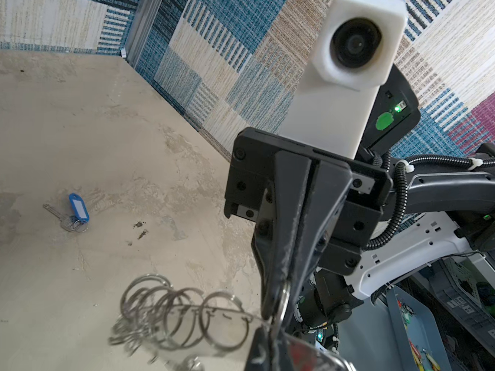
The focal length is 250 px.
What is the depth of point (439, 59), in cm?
55.6
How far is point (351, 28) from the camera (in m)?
0.12
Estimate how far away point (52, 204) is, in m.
0.36
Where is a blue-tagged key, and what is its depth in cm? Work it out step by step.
Pixel: (77, 203)
Edge pixels: (73, 193), (84, 223)
Span in pixels = √((84 - 73)² + (223 - 193)²) = 32 px
Real span ≈ 5.0 cm
Distance = focal length × real span / span in pixels = 250 × 5.0 / 32 = 39.1 cm
